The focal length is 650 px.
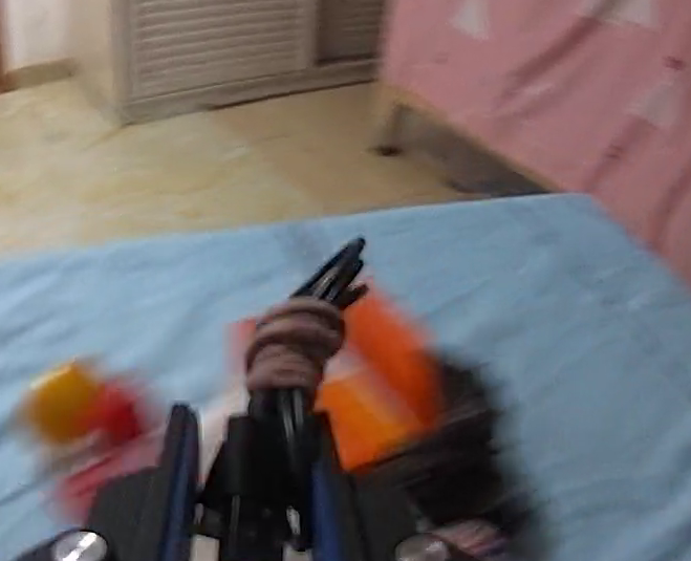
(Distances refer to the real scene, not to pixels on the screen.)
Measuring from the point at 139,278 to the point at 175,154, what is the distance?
173.2 centimetres

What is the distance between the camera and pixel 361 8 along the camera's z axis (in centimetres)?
248.1

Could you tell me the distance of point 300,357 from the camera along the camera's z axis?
0.127 m

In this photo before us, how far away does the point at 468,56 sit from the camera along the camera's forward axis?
169.6cm

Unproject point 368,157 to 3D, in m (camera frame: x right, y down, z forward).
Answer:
(0.080, -0.398, 2.087)

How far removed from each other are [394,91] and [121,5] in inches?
35.85

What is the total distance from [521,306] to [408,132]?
74.91 inches

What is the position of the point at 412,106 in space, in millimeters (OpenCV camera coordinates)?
(213, -527, 1923)

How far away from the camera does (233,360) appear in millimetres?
297

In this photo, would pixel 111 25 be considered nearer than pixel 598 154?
No

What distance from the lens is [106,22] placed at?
75.43 inches

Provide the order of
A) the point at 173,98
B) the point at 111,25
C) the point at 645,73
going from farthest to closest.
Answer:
the point at 173,98 > the point at 111,25 > the point at 645,73

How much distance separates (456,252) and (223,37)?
199.7cm

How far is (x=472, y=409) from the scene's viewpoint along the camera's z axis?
9.29 inches

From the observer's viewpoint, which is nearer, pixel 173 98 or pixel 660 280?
pixel 660 280

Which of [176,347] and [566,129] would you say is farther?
[566,129]

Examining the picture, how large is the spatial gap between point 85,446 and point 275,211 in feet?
5.274

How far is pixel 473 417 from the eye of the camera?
23.3 centimetres

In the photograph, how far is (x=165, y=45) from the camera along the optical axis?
79.60 inches

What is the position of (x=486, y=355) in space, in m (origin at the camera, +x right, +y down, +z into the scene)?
(0.072, 0.038, 0.324)

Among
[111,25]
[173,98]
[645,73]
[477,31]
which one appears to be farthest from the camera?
[173,98]

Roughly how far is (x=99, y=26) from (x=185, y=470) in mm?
2248

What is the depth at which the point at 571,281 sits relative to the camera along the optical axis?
15.13 inches
